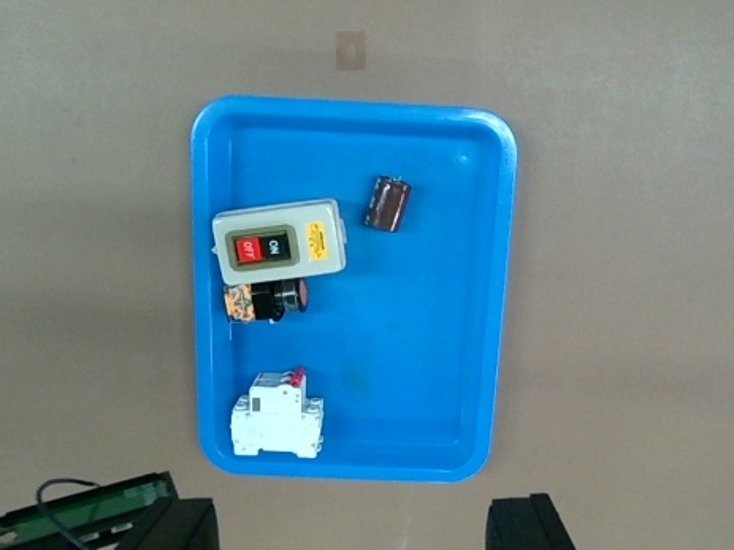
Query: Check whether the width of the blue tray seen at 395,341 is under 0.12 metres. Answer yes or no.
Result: no
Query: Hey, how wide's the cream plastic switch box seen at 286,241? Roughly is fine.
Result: 0.06 metres
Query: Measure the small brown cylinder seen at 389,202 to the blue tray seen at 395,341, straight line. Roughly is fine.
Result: 0.13 metres
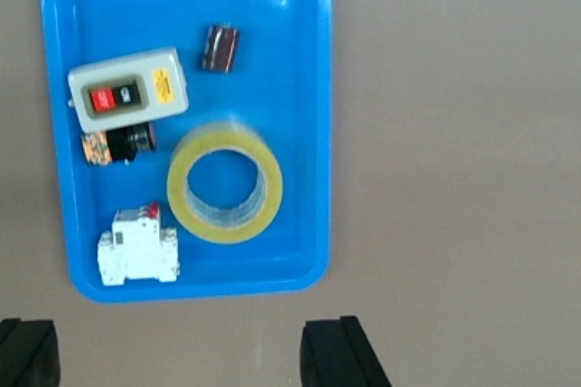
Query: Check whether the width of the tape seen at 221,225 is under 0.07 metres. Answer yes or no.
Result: no
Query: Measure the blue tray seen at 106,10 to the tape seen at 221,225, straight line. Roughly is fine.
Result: 0.23 metres
